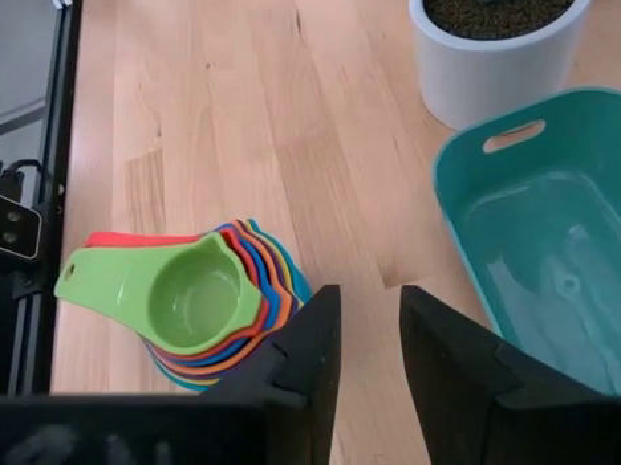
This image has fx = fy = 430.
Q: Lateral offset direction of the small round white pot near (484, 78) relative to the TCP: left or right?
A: right
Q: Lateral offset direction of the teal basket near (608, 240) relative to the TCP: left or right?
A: right
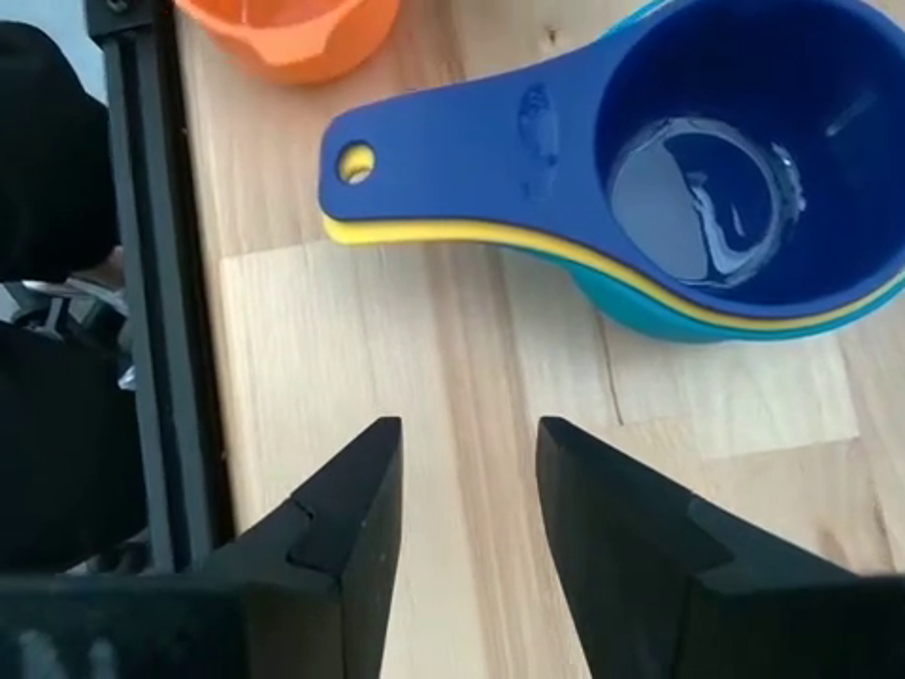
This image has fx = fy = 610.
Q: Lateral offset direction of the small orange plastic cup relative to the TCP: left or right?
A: left
